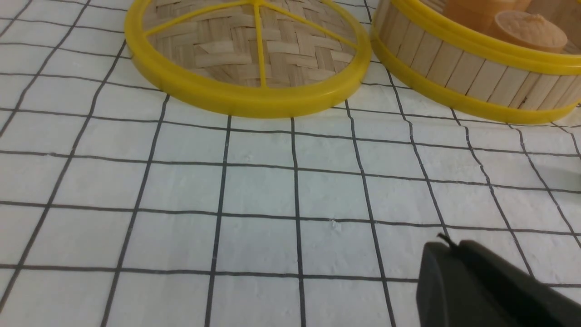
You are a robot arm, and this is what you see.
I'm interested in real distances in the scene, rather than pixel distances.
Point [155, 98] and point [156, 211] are 10.7 centimeters apart.
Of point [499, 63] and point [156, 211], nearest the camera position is point [156, 211].
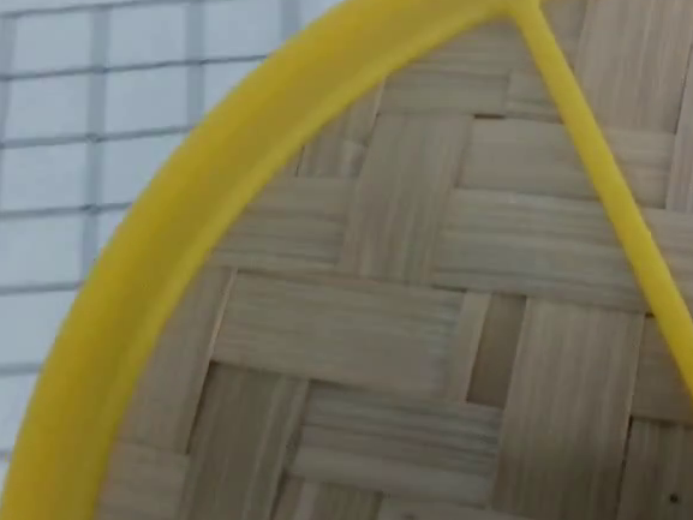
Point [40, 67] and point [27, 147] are 4.5 centimeters apart.
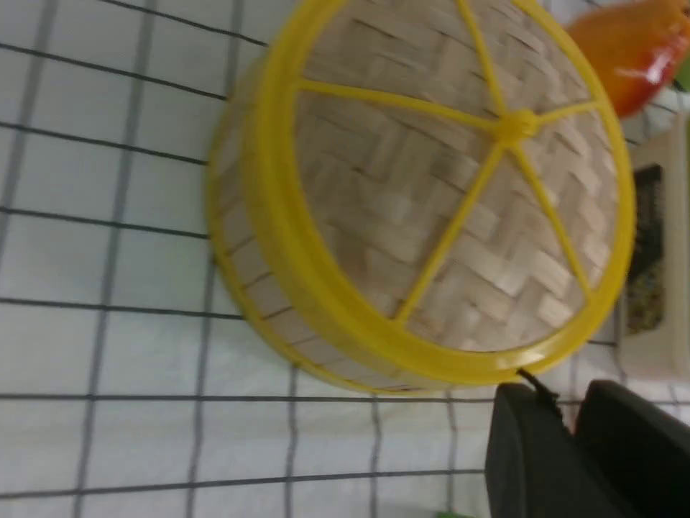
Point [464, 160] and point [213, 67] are 17.1 centimeters apart.
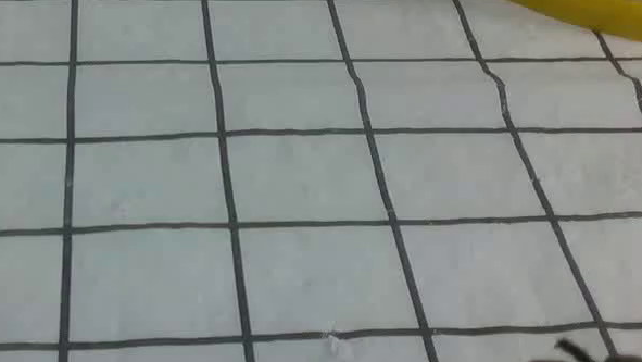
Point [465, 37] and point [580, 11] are 4.5 centimeters apart.
